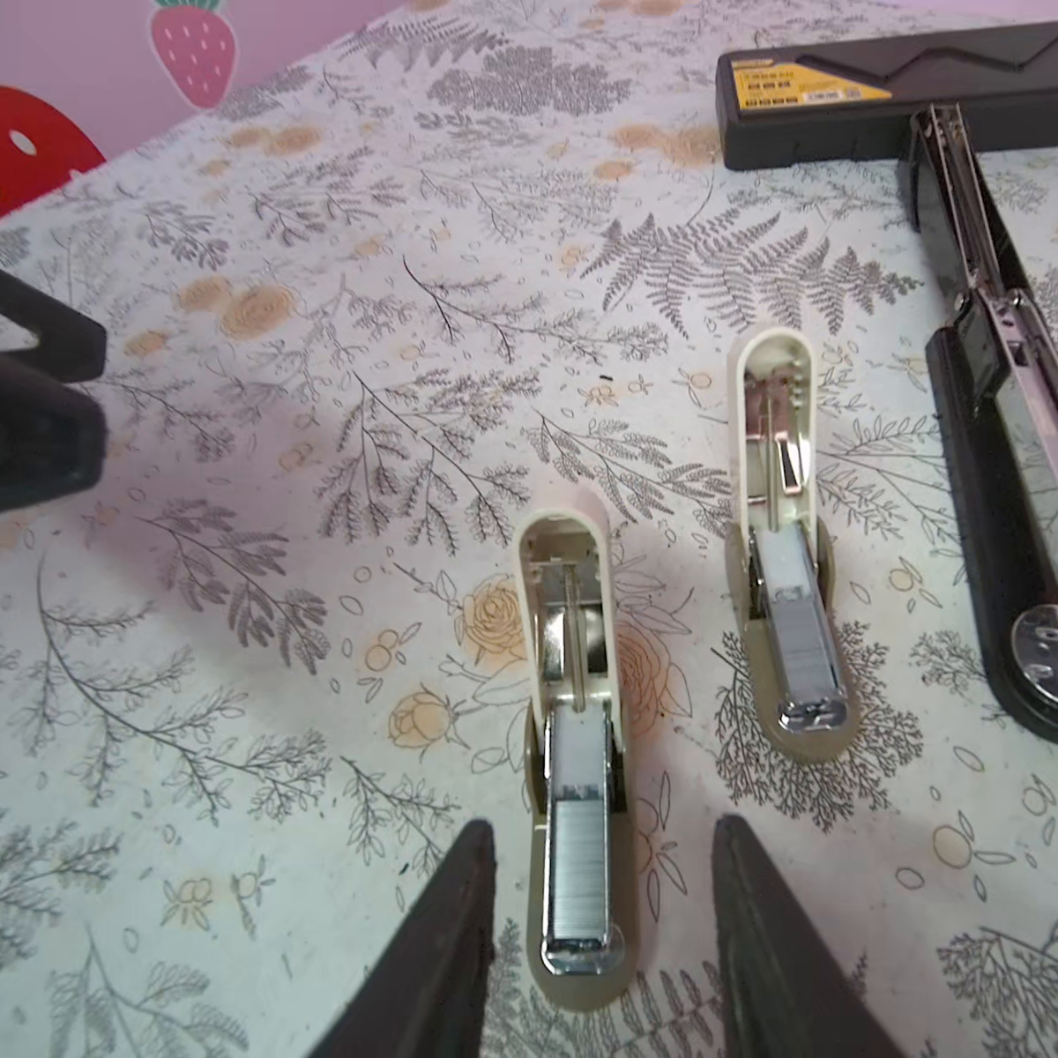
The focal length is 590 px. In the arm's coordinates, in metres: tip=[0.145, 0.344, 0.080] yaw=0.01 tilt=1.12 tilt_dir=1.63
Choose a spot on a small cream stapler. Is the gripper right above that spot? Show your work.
Small cream stapler: at (782, 545)
Going straight down, the gripper lands at: (625, 899)
Gap right in the image ≈ 0.051 m
Gap up in the image ≈ 0.083 m
Image right, in the arm's axes = (cos(yaw), sin(yaw)) = (cos(0.01), sin(0.01)) = (1.000, 0.010)
Image up, in the arm's axes = (-sin(yaw), cos(yaw)) = (-0.010, 1.000)
Move = gap right * image right + gap up * image up = 0.051 * (1.000, 0.010) + 0.083 * (-0.010, 1.000) = (0.050, 0.084) m
Goal = tip + move = (0.145, 0.344) + (0.050, 0.084) = (0.195, 0.428) m
Length of the move = sqrt(0.050^2 + 0.084^2) = 0.098 m
Lined up (within 0.02 m)? 0.098 >= 0.02, so no
